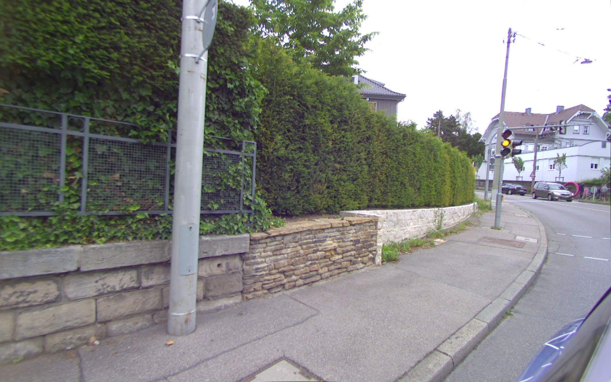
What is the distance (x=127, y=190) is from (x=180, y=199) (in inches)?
23.7

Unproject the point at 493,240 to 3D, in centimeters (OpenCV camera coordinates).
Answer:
(497, 131, 816)

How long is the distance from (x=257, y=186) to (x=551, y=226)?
41.5 ft

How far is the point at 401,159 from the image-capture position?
791 centimetres

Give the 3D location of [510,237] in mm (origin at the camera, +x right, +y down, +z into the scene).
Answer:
(5720, 1325, 8655)

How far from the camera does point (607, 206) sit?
20.6 meters

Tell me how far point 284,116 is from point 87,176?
2.72 metres

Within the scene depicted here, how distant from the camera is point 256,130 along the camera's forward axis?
3.91 meters

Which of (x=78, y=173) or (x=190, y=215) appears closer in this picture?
(x=78, y=173)

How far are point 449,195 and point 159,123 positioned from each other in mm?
10758

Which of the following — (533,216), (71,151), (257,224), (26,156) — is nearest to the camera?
(26,156)

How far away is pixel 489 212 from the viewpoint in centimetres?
1486

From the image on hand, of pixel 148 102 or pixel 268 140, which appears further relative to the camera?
pixel 268 140

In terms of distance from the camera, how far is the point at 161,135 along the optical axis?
3.03 m

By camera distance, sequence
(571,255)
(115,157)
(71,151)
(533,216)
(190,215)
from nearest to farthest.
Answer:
(71,151) < (115,157) < (190,215) < (571,255) < (533,216)

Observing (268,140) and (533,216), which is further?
(533,216)

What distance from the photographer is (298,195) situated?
502cm

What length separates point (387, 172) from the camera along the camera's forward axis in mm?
7517

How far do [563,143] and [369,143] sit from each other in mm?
64558

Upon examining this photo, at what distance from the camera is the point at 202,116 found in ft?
11.2

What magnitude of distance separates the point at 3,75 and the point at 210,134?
1675 millimetres

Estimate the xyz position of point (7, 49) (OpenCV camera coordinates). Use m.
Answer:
(-2.09, -0.94, 2.24)

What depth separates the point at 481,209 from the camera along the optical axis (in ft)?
52.4
